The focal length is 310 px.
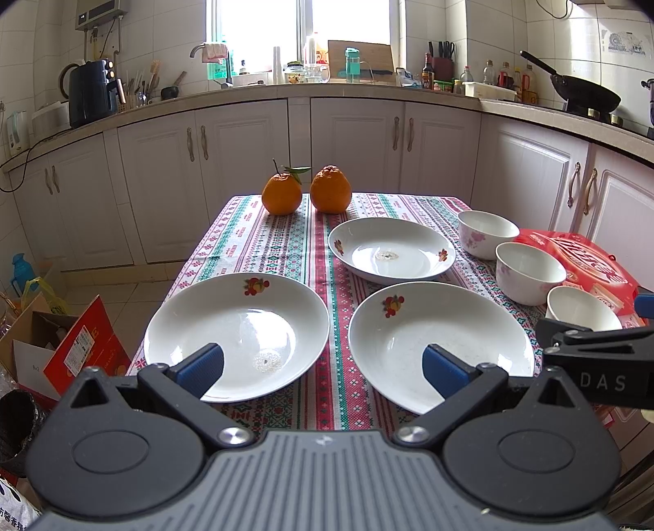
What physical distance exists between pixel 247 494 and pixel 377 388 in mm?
184

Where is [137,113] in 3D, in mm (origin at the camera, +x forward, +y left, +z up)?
(935, 757, 653)

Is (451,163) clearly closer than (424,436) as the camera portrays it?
No

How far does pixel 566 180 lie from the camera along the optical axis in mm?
685

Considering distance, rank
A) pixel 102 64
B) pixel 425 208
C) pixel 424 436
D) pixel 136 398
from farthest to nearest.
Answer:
pixel 102 64 > pixel 425 208 > pixel 136 398 > pixel 424 436

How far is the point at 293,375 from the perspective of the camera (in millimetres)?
236

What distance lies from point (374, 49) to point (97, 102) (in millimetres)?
1402

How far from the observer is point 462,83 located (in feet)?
3.745

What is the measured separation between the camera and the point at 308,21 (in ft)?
4.155

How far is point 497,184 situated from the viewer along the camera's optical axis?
1087 mm

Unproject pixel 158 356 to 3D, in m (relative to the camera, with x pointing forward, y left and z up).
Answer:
(0.248, 0.154, -0.077)

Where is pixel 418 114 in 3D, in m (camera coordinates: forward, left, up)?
(1.090, -0.390, 0.657)

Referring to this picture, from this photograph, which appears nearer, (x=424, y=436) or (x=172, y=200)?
(x=424, y=436)

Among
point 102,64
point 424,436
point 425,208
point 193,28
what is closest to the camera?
point 424,436

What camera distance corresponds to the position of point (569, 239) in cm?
54.7

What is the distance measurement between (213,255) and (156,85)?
1490 millimetres

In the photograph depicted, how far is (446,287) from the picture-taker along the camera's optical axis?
12.91 inches

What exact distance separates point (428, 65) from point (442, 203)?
1193 millimetres

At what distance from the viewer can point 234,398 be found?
0.216 metres

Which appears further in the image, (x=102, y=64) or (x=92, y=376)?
(x=102, y=64)

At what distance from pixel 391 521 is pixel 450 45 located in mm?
1881

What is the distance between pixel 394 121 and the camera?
1.102 m

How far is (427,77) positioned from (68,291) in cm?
233.1
